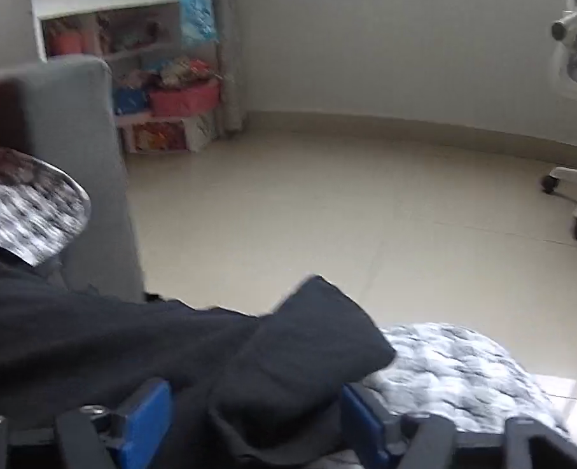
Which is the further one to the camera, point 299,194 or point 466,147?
point 466,147

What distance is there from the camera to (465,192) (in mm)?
1447

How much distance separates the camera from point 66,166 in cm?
63.1

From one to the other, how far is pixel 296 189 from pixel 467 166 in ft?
2.191

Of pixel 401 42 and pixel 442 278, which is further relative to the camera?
pixel 401 42

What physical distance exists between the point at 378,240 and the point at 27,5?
1.096 m

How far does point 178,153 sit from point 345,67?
0.778m

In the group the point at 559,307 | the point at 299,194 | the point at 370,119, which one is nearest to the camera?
the point at 559,307

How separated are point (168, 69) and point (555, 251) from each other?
1.530 meters

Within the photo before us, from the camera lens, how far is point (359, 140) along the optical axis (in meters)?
1.917

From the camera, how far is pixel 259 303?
97.6 centimetres

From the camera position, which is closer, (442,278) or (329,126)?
(442,278)

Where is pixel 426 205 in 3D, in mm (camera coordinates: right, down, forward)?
(411, -89, 1369)

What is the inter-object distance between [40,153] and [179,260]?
59.6 centimetres

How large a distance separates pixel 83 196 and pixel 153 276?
0.519 metres

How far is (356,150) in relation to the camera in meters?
1.817

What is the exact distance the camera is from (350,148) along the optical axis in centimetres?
184.0

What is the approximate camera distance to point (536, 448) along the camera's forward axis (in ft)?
0.254

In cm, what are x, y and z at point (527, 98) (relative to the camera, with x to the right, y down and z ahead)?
(96.0, -55.6, 167.2)

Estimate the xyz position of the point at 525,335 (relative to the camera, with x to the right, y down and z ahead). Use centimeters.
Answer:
(47.4, 18.8, 84.0)

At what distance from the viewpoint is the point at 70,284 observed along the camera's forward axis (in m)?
0.667

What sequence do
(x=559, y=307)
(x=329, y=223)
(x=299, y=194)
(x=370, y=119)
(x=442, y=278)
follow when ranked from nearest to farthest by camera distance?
(x=559, y=307) < (x=442, y=278) < (x=329, y=223) < (x=299, y=194) < (x=370, y=119)

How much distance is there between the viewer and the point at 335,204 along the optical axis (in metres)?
1.393
